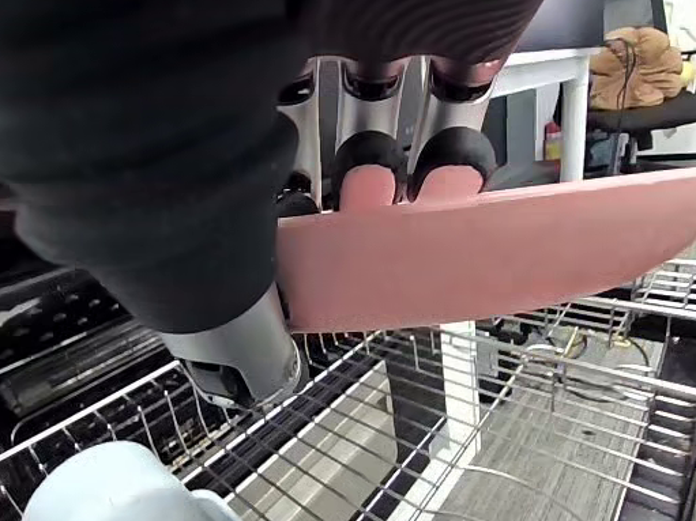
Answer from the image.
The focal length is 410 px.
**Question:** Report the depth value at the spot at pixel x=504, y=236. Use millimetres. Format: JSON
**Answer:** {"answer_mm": 109}

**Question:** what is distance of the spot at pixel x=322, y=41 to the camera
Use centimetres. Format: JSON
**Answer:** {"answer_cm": 6.9}

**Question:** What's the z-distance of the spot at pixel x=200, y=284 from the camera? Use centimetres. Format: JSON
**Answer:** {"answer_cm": 7.1}

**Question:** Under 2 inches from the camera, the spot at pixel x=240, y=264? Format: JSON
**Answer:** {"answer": false}

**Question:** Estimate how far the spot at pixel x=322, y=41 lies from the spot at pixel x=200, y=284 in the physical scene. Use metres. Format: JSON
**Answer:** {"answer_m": 0.046}

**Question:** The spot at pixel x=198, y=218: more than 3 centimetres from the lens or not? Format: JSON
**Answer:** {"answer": true}

